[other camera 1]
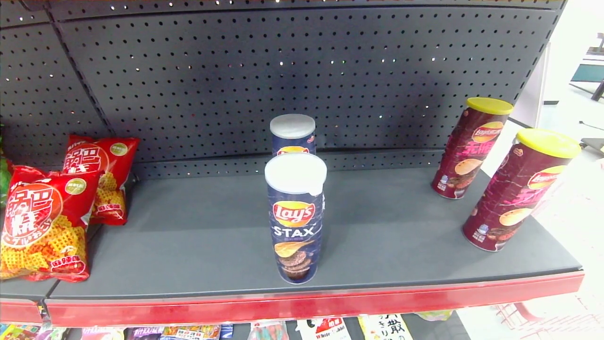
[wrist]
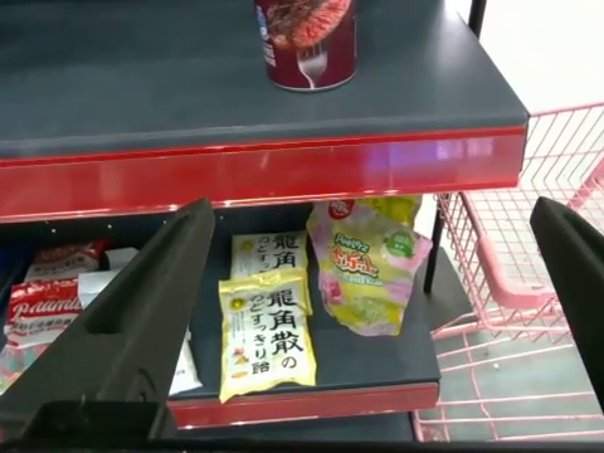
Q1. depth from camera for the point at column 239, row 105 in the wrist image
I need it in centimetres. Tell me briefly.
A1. Somewhere near 29.7 cm.

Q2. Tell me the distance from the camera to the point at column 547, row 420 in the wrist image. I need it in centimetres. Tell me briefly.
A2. 99.3 cm, roughly.

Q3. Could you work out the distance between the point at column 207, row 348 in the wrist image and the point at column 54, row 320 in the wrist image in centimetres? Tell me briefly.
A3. Approximately 22.5 cm.

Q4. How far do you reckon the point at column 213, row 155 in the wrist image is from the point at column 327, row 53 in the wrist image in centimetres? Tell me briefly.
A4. About 10.6 cm, straight-line.

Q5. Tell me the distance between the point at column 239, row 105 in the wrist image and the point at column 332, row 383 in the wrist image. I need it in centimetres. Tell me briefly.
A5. About 46.8 cm.

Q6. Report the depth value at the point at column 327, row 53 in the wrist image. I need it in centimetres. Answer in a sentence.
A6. I'd say 28.5 cm.

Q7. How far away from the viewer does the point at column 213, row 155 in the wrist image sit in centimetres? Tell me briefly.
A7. Somewhere near 27.3 cm.

